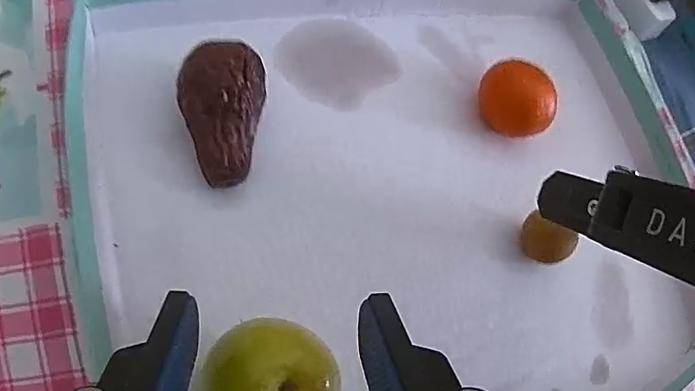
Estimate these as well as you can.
- The wrinkled dark avocado at (221,77) — how wide is it in reality? Use centimeters. Number only.
= 2.9
- Which of these two is further from the camera: the green apple at (271,384), the tray at (389,191)?
= tray
- I need the length of the wrinkled dark avocado at (221,77). Use centimeters. Number only.
= 5.4
- Measure the green apple at (271,384) to the tray at (389,191), straight line. Use centimeters. Number only.
= 11.3
